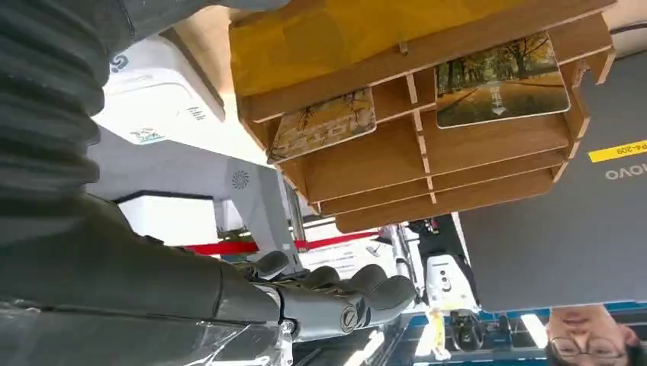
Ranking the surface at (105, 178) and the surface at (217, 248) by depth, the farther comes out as the surface at (105, 178).
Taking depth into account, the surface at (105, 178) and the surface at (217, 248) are 1.97 metres apart.
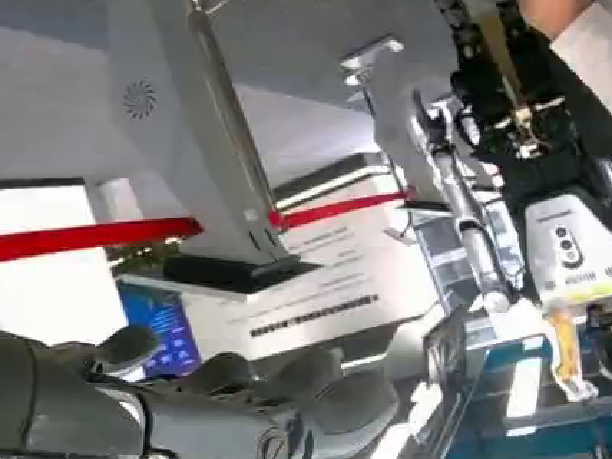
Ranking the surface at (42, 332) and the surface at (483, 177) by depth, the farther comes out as the surface at (42, 332).
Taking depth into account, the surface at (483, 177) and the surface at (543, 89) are 0.35 metres apart.
